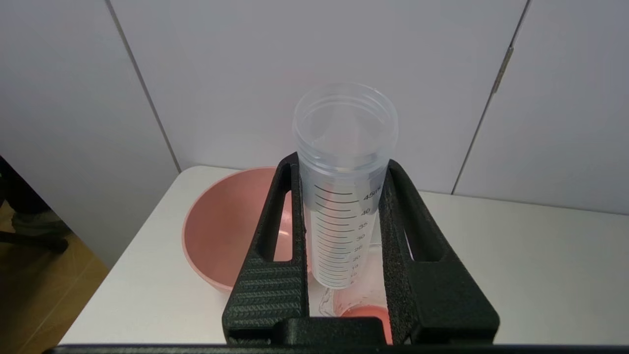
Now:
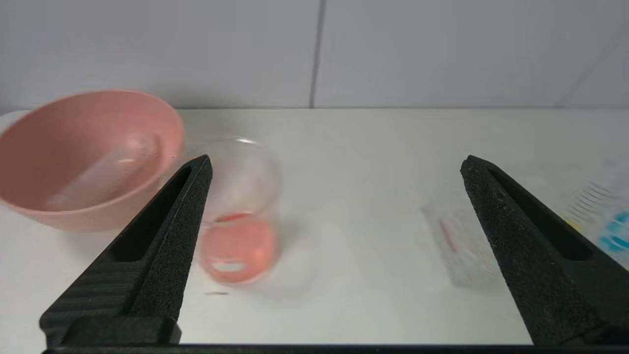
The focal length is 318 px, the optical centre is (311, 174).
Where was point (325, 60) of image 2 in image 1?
[478, 153]
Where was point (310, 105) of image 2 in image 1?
[452, 192]
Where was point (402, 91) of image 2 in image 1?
[566, 191]
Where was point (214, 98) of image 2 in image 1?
hidden
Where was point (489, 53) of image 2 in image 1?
out of view
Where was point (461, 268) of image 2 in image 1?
out of view
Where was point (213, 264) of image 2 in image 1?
out of view
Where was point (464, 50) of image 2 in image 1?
out of view
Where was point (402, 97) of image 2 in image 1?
[565, 196]
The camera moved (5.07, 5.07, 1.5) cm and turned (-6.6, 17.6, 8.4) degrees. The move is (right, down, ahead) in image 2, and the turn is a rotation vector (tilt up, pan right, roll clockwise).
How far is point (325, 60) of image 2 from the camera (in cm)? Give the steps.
In image 1: (478, 153)
Lens distortion: small
Corrected for the turn = (478, 153) rotated by (6.6, -17.6, -8.4) degrees = (363, 104)
Shift in y = 104 − 60 = 44 px
Pixels from centre = 104 − 174 = -70 px
Depth = (focal length × move down − pixels from centre × move ahead) ÷ shift = (318 × 5.07 − (-70) × 1.5) ÷ 44 = (1612.26 − (-105)) ÷ 44 = 1717.26 ÷ 44 = 39.0 cm
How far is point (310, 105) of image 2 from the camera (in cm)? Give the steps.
In image 1: (452, 192)
Lens distortion: small
Corrected for the turn = (452, 192) rotated by (6.6, -17.6, -8.4) degrees = (345, 143)
Shift in y = 143 − 105 = 38 px
Pixels from centre = 143 − 174 = -31 px
Depth = (focal length × move down − pixels from centre × move ahead) ÷ shift = (318 × 5.07 − (-31) × 1.5) ÷ 38 = (1612.26 − (-46.5)) ÷ 38 = 1658.76 ÷ 38 = 43.7 cm
